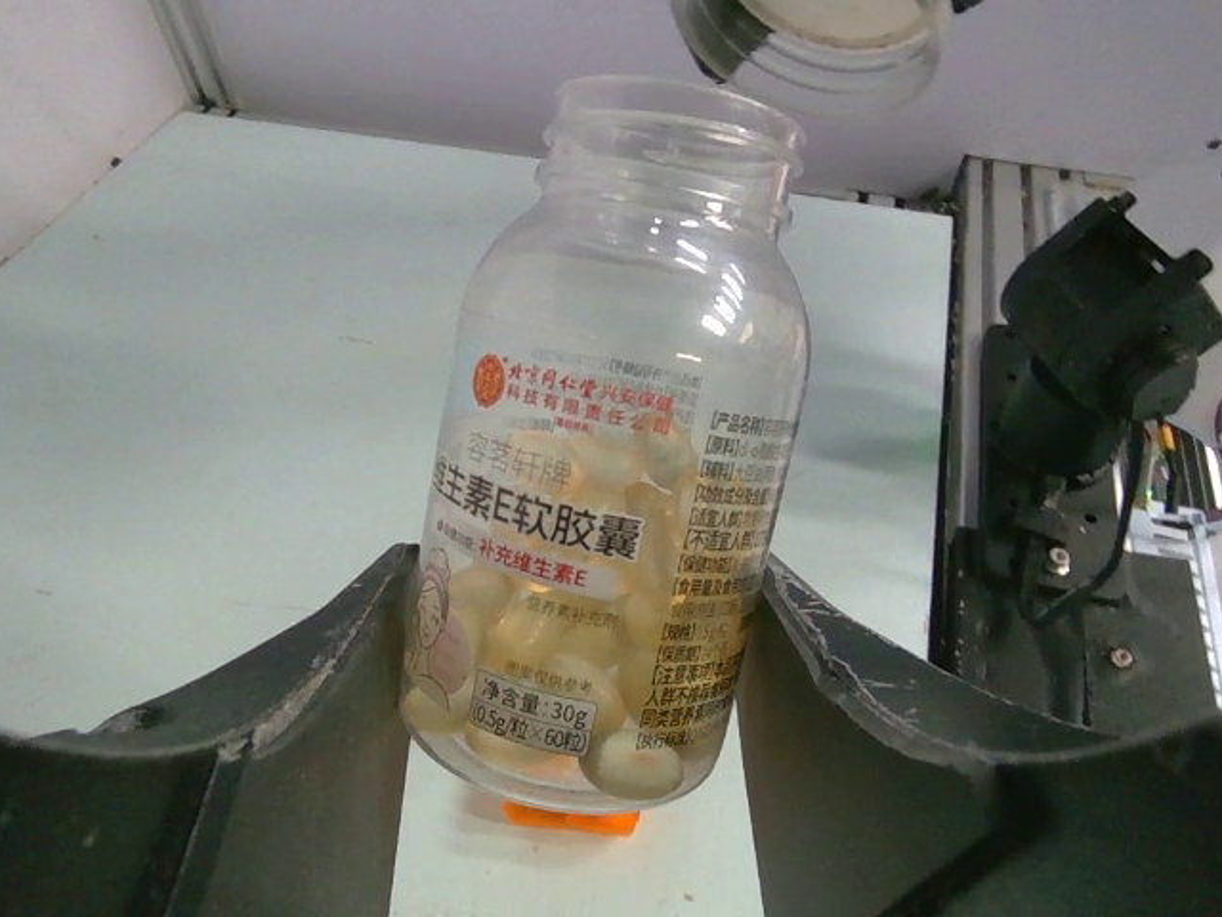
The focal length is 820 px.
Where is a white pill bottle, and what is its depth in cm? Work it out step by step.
Pixel: (632, 342)
Endpoints: (541, 807), (686, 84)
Size in pixels = √((686 - 541)² + (807 - 84)²) = 737 px
Actual size ≈ 9.1 cm
Depth = focal length · actual size / size in pixels = 820 · 9.1 / 737 = 10.1 cm
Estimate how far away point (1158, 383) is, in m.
0.370
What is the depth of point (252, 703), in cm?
7.8
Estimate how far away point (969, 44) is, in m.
0.616
